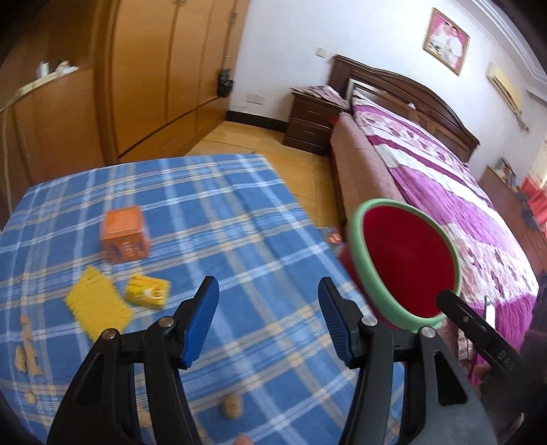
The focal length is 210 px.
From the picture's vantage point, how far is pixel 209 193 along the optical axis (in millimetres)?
312

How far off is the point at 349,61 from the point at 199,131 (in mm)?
1515

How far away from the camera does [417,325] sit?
8.25 inches

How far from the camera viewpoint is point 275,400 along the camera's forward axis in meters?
0.139

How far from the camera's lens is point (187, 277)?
209 mm

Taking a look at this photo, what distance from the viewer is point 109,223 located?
177mm

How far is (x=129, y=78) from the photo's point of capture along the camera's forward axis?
52.3 centimetres

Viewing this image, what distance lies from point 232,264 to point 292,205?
147 millimetres

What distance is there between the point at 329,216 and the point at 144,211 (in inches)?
45.07

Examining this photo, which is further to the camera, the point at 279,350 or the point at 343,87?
the point at 343,87

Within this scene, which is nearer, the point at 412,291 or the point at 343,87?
the point at 412,291

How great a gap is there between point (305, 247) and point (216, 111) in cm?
179.2

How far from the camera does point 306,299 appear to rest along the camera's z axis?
0.724 feet

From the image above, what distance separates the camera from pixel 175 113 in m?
1.002

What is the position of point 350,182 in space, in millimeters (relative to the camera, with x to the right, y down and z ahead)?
(432, -241, 1068)

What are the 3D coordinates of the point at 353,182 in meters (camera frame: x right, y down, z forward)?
(0.434, -0.229, 1.027)

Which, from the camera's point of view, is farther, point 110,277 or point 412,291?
point 412,291

